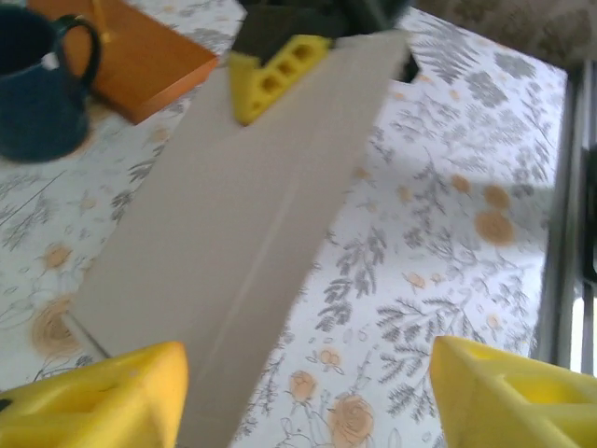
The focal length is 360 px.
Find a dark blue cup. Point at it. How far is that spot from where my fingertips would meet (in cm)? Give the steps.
Where the fingertips would meet: pixel (308, 357), depth ≈ 9.4 cm
Dark blue cup: pixel (44, 121), depth ≈ 27.3 cm
Forward = object depth - fingertip depth = 27.3 - 9.4 = 17.9 cm
Right of the fingertips ≈ -19.8 cm
Down from the fingertips ≈ -11.3 cm
Total distance = sqrt(forward^2 + right^2 + down^2) = sqrt(17.9^2 + (-19.8)^2 + (-11.3)^2) = 29.0 cm
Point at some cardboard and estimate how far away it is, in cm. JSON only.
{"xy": [201, 266], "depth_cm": 16.9}
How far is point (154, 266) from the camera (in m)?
0.19
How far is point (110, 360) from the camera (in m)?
0.08
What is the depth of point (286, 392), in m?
0.24
